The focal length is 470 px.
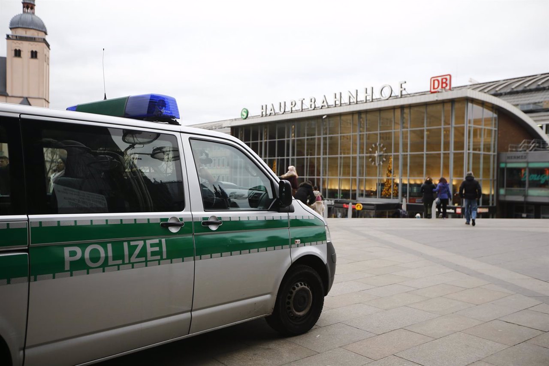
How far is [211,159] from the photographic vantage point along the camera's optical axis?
13.4 ft

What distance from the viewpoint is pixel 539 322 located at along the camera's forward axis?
5184mm

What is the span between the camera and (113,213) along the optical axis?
3248mm

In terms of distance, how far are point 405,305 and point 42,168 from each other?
175 inches

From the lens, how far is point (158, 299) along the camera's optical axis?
346 centimetres

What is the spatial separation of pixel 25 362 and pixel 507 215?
116ft

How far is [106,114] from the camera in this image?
391 centimetres

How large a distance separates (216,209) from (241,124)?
43.5m

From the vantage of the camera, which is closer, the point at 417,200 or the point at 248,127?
the point at 417,200

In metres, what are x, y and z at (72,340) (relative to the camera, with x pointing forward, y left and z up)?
(3.03, 1.29, -1.01)

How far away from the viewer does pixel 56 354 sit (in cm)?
295

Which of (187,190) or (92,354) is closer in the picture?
(92,354)

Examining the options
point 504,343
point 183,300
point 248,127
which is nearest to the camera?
point 183,300

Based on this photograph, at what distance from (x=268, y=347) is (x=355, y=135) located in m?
34.5

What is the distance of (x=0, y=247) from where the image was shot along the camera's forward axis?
8.77 ft

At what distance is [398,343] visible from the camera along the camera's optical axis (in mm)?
4492

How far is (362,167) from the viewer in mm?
37375

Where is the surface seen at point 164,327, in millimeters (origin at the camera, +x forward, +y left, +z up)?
(3531, 825, -1078)

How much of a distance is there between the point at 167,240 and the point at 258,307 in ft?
4.03

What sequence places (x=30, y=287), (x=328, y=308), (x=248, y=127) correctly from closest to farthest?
(x=30, y=287) < (x=328, y=308) < (x=248, y=127)

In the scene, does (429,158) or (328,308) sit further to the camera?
(429,158)

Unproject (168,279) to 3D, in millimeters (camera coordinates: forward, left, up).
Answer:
(3500, 783, -716)

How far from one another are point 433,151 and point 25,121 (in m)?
32.5
